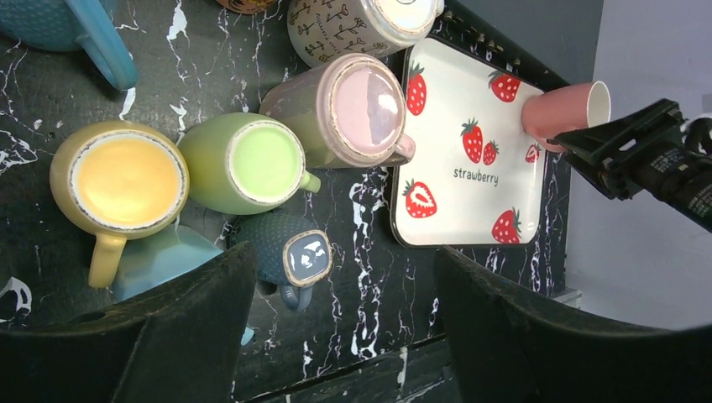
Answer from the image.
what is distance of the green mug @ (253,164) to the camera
23.6 cm
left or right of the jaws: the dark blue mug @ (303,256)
Left
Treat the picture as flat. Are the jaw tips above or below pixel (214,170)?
Below
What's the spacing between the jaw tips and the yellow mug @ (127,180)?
13.0 cm
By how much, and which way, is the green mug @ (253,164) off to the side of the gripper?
Left: 6.0 cm
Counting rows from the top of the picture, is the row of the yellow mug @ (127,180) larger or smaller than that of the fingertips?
Smaller
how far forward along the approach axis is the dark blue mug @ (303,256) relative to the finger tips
6.5 cm
